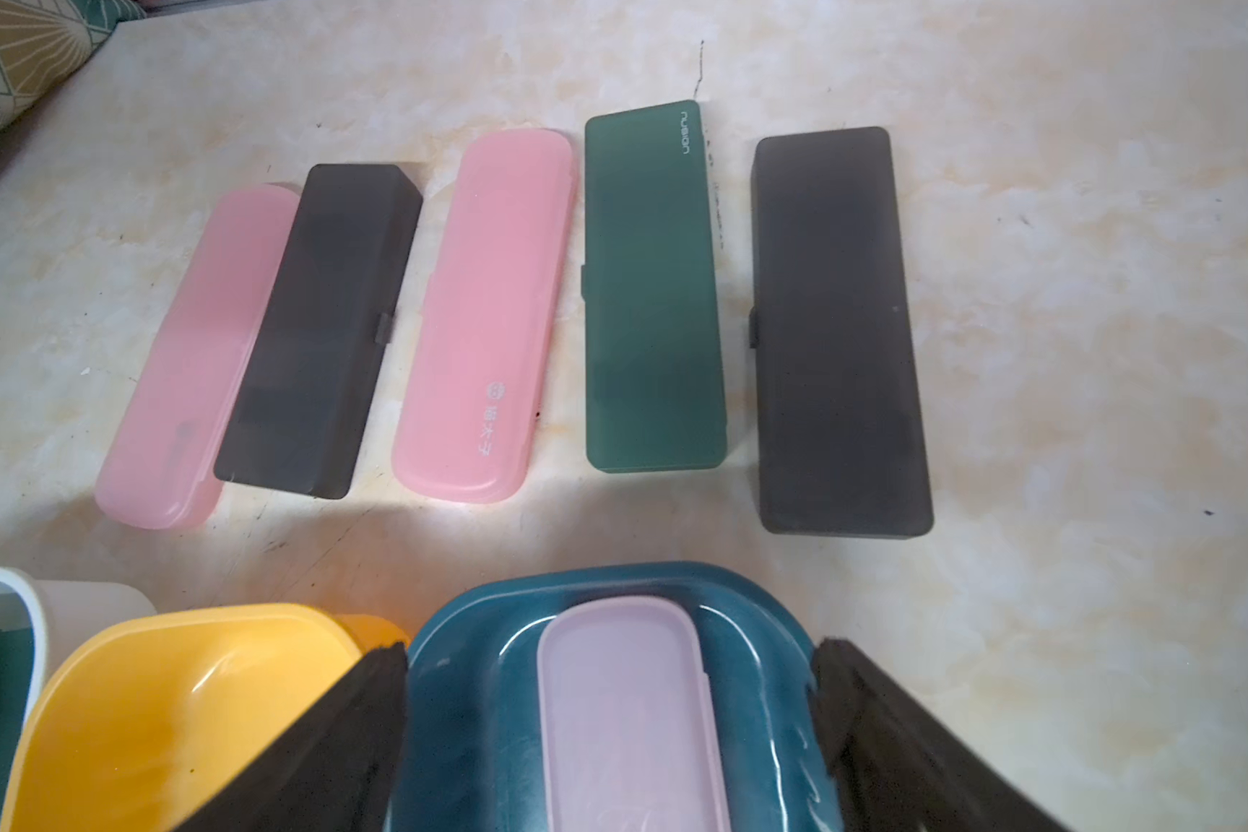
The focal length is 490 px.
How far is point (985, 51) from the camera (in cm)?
29.7
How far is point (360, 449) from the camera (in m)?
0.299
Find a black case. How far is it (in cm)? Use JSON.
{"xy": [322, 334], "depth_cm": 29.9}
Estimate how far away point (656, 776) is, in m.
0.205
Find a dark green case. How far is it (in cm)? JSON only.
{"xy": [651, 290], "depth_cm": 26.7}
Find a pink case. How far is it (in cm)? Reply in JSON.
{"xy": [199, 359], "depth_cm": 32.2}
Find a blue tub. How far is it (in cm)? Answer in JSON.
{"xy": [477, 695], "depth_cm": 23.4}
